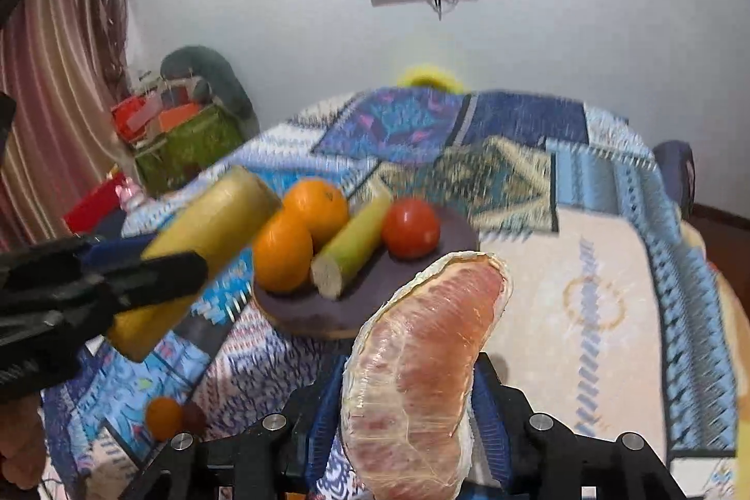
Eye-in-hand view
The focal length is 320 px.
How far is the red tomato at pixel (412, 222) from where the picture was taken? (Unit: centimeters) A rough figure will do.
25 centimeters

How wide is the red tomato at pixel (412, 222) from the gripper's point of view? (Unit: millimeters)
47 millimeters

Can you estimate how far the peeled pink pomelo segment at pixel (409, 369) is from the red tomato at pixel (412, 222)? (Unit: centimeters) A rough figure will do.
17 centimeters

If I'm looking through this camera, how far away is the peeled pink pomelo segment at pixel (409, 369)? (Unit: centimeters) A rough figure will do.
10 centimeters

